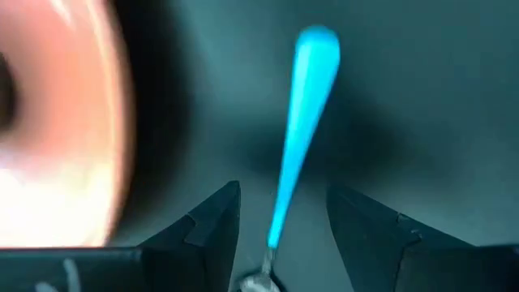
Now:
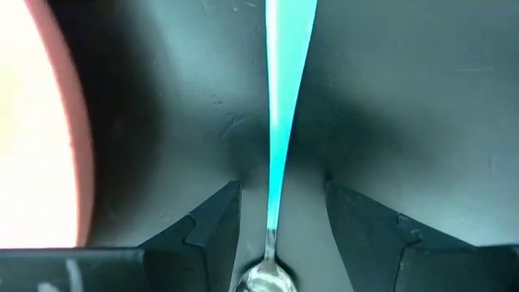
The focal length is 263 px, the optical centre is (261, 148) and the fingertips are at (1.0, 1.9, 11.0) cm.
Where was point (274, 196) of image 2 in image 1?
[280, 211]
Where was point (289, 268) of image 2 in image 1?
[282, 285]
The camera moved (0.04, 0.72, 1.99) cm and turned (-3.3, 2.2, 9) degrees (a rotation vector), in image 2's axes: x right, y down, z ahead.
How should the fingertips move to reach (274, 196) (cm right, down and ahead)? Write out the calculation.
Match in image 1: (280, 211)
Lens distortion: small
Corrected for the turn = (280, 211) rotated by (3.3, -2.2, -9) degrees = (278, 192)
Shift in x = 278 − 274 = 4 px, too small to triangulate
Depth ≈ 11.5 cm
Right of the camera = (x − centre x) × depth ÷ focal length = (274 − 261) × 11.5 ÷ 263 = 0.6 cm
Down from the camera = (y − centre y) × depth ÷ focal length = (196 − 148) × 11.5 ÷ 263 = 2.1 cm
From the fingertips = (right, down, depth) − fingertips = (0.6, 2.1, 11.5) − (1.0, 1.9, 11.0) = (-0.4, 0.2, 0.5) cm
Between the fingers? yes
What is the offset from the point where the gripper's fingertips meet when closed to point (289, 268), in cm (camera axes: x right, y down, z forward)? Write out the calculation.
Match in image 1: (282, 285)
Lens distortion: small
Corrected for the turn = (282, 285) rotated by (3.3, -2.2, -9) degrees = (291, 262)
Shift in y = 262 − 268 = -6 px, too small to triangulate
Depth ≈ 13.3 cm
Right of the camera = (x − centre x) × depth ÷ focal length = (289 − 261) × 13.3 ÷ 263 = 1.4 cm
Down from the camera = (y − centre y) × depth ÷ focal length = (268 − 148) × 13.3 ÷ 263 = 6.1 cm
From the fingertips = (right, down, depth) − fingertips = (1.4, 6.1, 13.3) − (1.0, 1.9, 11.0) = (0.4, 4.2, 2.3) cm
Between the fingers? no
